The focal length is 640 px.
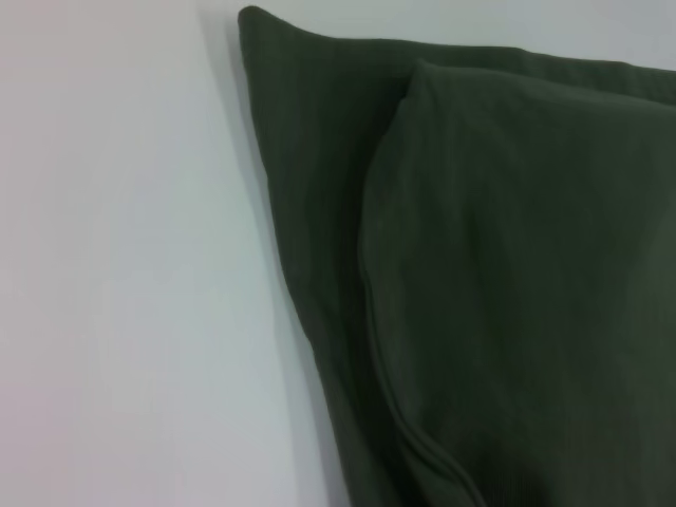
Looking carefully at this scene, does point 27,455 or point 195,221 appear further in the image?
point 195,221

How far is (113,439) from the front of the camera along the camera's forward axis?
17.7 centimetres

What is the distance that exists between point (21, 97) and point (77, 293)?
0.224 feet

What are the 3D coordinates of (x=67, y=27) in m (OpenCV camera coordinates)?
(-0.090, -0.079, 0.223)

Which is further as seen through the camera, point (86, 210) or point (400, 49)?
point (400, 49)

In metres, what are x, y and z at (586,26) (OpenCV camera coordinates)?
(0.134, -0.121, 0.340)

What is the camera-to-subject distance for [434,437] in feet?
0.699

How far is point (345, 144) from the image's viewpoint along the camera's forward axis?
245mm

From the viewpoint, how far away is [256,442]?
0.625ft

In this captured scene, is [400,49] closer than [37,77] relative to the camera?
No

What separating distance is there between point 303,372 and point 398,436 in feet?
0.122

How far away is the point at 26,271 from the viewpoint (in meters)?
0.186

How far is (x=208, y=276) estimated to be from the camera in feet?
0.675

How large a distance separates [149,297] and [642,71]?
28.1 centimetres

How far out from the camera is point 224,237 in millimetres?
213

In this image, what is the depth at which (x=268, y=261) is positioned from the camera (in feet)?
0.708

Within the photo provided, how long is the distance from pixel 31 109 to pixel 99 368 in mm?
87
